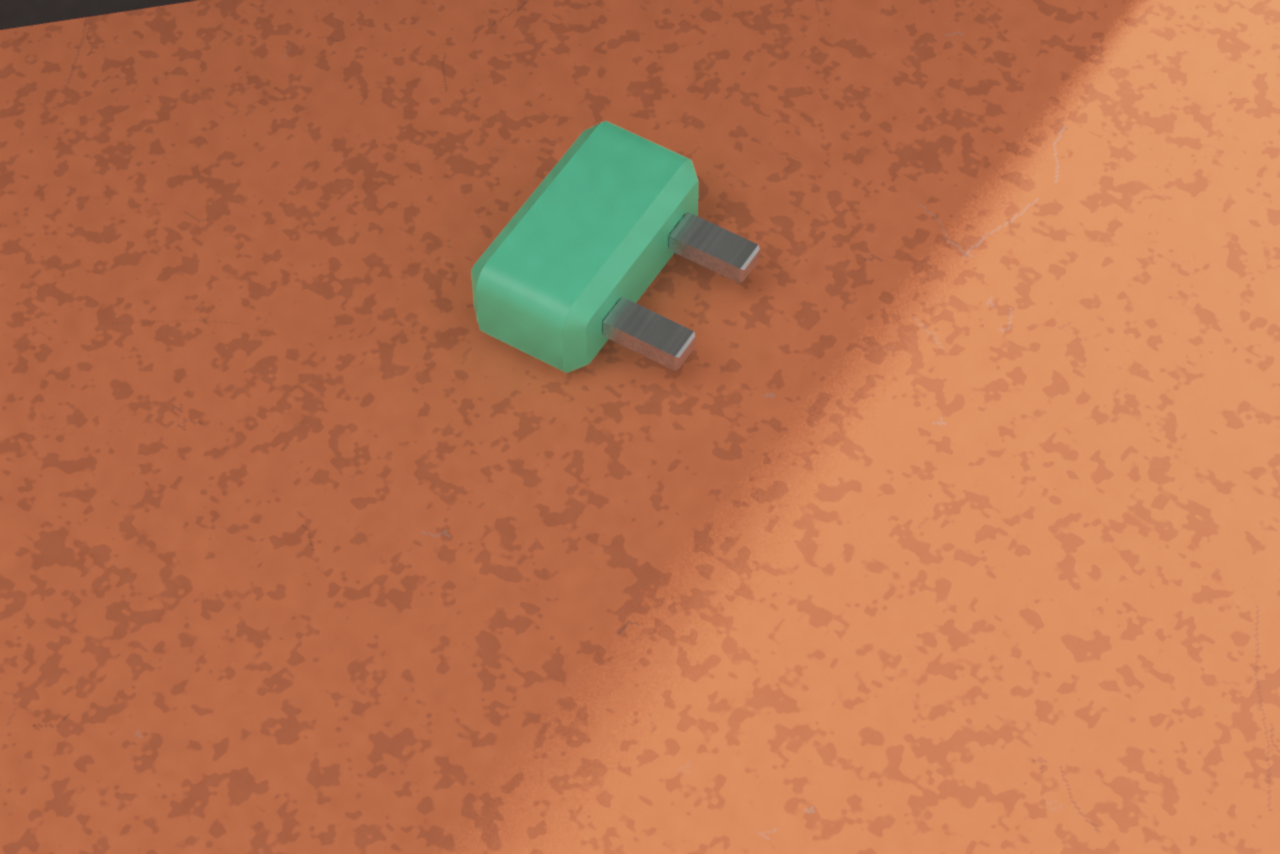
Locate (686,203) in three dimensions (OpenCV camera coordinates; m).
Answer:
(0.008, -0.039, 0.461)

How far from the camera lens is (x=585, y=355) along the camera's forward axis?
449 millimetres

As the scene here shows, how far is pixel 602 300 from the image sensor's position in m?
0.445

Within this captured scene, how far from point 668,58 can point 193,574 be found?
139mm

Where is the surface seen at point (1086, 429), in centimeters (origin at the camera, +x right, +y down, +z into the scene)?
(7.6, 0.0, 44.8)

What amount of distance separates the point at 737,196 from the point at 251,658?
0.410 ft

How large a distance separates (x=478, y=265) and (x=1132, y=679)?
129 mm

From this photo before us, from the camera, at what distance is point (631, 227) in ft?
1.478

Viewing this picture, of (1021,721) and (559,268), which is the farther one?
(559,268)

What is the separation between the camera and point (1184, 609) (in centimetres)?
42.8

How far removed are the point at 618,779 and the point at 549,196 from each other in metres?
0.105

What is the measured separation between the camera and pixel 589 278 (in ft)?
1.457

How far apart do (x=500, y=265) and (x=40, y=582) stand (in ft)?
0.302

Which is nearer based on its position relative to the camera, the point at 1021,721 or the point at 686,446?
the point at 1021,721

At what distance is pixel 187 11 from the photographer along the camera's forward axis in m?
0.504

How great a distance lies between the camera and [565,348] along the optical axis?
446mm

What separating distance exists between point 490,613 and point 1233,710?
119mm

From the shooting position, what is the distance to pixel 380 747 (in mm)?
413

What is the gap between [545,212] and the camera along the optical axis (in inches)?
17.81

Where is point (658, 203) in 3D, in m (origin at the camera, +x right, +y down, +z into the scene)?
(0.003, -0.038, 0.455)
